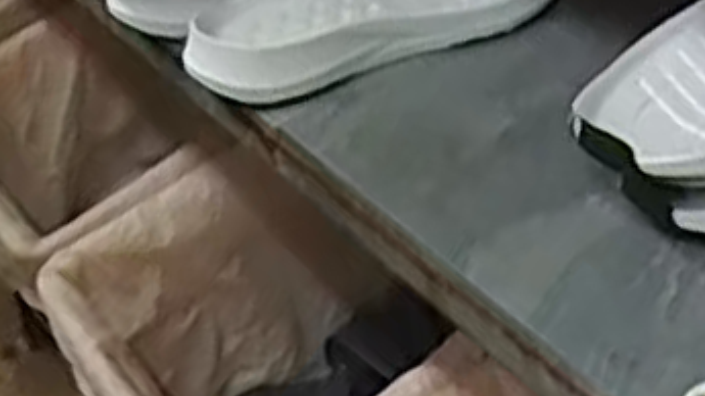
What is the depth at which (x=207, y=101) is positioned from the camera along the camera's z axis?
2.859ft

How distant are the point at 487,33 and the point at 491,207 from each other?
0.576ft

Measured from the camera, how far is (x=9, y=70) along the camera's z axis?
6.005 feet

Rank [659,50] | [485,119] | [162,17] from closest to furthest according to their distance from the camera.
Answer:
1. [659,50]
2. [485,119]
3. [162,17]

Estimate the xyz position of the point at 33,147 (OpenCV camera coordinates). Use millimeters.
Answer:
(-448, -71, 1867)

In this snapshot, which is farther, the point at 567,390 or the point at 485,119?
the point at 485,119

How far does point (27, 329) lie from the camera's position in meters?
2.098

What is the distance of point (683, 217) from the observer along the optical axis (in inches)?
25.00

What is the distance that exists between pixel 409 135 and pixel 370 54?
0.084 meters

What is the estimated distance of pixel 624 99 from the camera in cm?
65.1

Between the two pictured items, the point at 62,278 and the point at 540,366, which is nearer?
the point at 540,366

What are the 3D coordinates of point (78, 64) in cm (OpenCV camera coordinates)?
(-38.7, -19.0, 187.0)

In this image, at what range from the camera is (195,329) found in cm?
154.7

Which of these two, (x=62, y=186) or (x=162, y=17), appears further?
(x=62, y=186)

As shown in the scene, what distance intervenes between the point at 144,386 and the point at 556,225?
2.438ft

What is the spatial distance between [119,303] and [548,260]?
878 mm

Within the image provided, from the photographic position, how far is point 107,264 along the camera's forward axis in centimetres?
143.8

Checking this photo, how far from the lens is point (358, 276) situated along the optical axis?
1.647m

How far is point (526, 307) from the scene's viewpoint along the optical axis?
64.1 centimetres

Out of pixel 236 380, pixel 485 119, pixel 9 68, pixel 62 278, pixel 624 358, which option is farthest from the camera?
pixel 9 68

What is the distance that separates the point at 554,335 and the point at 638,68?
0.150 m

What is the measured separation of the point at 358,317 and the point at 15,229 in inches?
17.24

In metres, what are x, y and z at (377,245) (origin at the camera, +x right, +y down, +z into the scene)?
(0.014, 0.026, 0.721)
